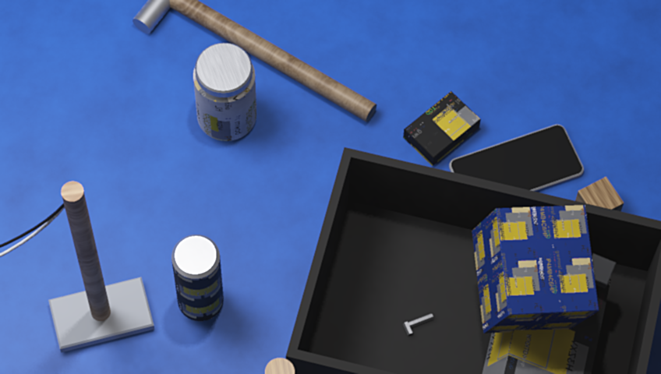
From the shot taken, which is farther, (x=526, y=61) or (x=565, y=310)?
(x=526, y=61)

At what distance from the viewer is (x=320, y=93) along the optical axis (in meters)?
2.407

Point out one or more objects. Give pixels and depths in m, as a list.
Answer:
- phone [524,160]: 2.380 m
- box [535,269]: 2.124 m

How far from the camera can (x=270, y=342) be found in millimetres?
2284

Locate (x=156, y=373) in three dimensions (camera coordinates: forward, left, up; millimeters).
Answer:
(2266, 198, -212)

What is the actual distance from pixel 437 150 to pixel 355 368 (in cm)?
34.0

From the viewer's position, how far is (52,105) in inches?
94.93

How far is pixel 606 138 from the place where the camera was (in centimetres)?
240.4

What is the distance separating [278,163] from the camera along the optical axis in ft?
7.817

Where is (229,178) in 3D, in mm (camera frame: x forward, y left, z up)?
(2373, 120, 10)

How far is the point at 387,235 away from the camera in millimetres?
2341

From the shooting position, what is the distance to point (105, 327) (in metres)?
2.273

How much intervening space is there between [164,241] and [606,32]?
60.7 centimetres

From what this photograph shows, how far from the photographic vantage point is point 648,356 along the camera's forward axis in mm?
2156

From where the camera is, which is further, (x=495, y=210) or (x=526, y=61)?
(x=526, y=61)

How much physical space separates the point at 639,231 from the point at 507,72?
0.305 m

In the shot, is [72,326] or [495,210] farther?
[72,326]

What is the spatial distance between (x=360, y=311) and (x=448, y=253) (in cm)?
12.7
